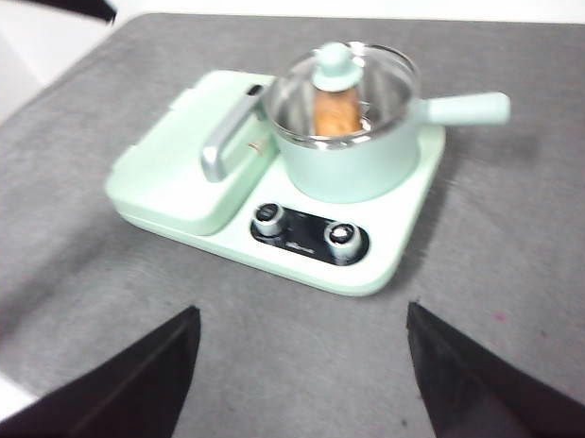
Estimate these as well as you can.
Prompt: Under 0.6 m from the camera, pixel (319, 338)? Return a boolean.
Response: true

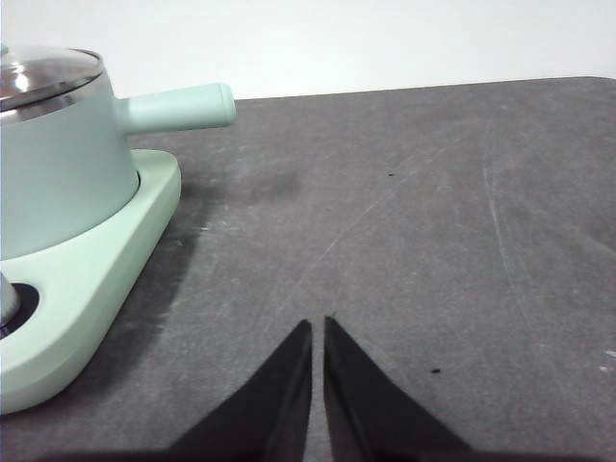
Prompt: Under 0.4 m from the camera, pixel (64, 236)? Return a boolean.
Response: true

